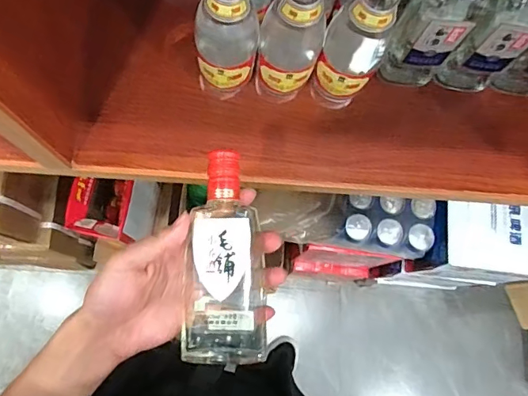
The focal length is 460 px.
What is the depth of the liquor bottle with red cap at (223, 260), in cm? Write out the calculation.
Endpoints: (224, 149), (224, 367)
Physical span ≈ 16.9 cm
Apparent span = 367 - 149 = 218 px
Distance = focal length · physical span / apparent span = 460 · 16.9 / 218 = 35.7 cm
